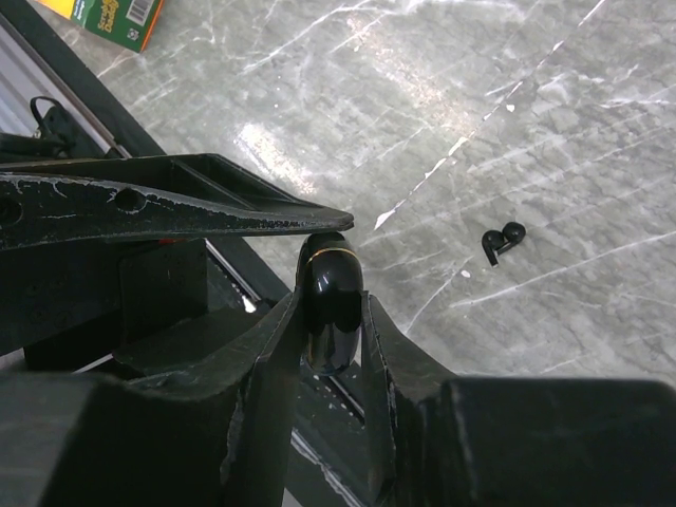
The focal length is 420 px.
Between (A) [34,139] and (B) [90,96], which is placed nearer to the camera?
(A) [34,139]

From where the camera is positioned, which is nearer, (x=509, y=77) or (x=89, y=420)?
(x=89, y=420)

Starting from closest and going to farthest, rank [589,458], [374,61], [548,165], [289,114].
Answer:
[589,458] < [548,165] < [374,61] < [289,114]

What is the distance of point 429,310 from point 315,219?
24.1 cm

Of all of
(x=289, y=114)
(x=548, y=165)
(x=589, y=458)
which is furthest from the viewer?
(x=289, y=114)

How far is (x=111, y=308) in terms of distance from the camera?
16.8 cm

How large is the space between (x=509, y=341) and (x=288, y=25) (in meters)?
0.347

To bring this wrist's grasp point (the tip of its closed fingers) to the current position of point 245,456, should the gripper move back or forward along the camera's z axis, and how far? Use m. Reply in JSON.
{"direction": "back", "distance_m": 0.084}

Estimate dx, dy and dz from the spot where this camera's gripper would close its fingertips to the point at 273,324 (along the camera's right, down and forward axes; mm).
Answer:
(-14, 1, -39)

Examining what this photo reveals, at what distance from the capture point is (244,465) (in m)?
0.065

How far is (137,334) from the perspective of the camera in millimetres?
182

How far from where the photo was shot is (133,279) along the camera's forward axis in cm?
17.5

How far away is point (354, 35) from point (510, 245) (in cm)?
22.8

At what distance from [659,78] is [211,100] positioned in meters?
0.383

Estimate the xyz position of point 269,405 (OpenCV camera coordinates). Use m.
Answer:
(-0.015, 0.031, 0.084)

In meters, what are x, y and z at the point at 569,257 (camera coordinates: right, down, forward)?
(0.184, 0.005, 0.339)

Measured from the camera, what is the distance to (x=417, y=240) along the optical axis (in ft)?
1.217

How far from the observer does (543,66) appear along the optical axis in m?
0.328

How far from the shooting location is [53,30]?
1.502 ft

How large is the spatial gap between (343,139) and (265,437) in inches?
12.98

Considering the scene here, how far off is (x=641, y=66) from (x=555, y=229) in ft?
0.446

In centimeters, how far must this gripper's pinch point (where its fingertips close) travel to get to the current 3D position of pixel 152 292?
8.9

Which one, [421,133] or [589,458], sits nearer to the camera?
[589,458]

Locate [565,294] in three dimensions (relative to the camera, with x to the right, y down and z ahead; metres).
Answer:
(0.183, 0.036, 0.343)

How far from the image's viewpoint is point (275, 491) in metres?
0.091

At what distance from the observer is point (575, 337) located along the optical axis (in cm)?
34.4

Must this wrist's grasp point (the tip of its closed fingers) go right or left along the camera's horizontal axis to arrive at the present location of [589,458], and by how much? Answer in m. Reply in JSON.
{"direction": "right", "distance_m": 0.023}
